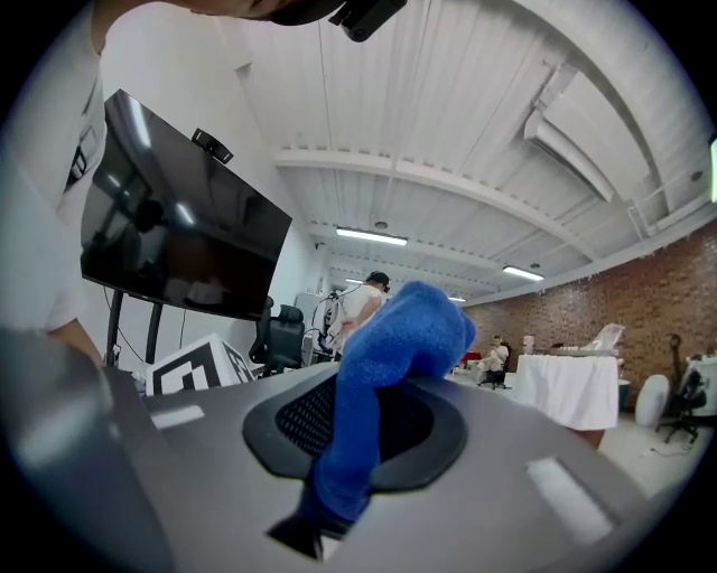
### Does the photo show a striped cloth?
No.

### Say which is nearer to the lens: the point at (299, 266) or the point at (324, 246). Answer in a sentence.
That would be the point at (299, 266).

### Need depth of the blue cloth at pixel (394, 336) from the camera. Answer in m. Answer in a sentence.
The blue cloth at pixel (394, 336) sits about 0.07 meters away.

